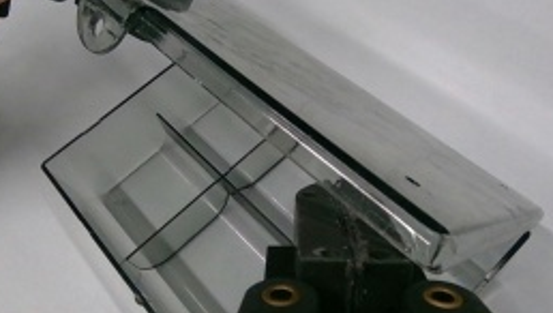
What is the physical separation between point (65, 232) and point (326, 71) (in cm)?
17.6

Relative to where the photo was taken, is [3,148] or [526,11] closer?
[526,11]

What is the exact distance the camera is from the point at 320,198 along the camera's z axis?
0.318ft

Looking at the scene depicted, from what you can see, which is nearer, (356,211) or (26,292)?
(356,211)

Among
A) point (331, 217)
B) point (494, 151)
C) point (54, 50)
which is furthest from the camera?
point (54, 50)

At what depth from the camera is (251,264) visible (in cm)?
22.5

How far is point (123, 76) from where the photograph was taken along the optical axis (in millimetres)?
318

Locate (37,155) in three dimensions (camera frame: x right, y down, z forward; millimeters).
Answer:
(-150, 0, 296)

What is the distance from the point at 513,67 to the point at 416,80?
0.05 metres

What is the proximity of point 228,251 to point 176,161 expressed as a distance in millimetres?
66

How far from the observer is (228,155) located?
0.26 m

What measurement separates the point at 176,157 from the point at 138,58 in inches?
3.66

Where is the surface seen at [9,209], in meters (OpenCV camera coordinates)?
(-0.158, 0.031, 0.278)

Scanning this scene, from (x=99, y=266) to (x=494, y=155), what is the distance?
0.21 metres

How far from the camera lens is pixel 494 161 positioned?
231 millimetres

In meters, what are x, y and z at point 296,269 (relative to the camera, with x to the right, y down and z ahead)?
(0.003, 0.019, 0.076)

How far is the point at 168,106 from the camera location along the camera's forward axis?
25.9 centimetres

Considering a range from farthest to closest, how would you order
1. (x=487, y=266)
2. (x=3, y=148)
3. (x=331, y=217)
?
(x=3, y=148)
(x=487, y=266)
(x=331, y=217)

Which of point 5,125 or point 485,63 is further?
point 5,125

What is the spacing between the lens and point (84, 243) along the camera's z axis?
0.25 meters

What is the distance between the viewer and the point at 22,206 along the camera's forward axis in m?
0.28

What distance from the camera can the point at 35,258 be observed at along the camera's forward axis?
0.26m

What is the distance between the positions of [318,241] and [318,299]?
0.047 ft
